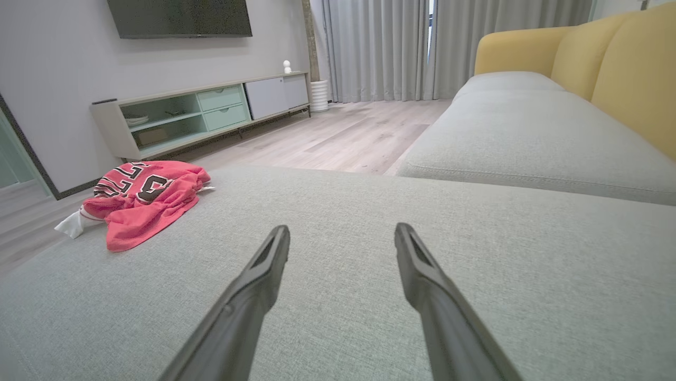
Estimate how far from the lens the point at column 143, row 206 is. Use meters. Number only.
0.39
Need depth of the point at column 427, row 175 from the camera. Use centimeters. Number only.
59
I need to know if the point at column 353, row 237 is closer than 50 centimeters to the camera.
yes
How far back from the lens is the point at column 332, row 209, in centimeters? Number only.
36
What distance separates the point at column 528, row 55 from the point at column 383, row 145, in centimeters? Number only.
149
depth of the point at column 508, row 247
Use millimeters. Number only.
252
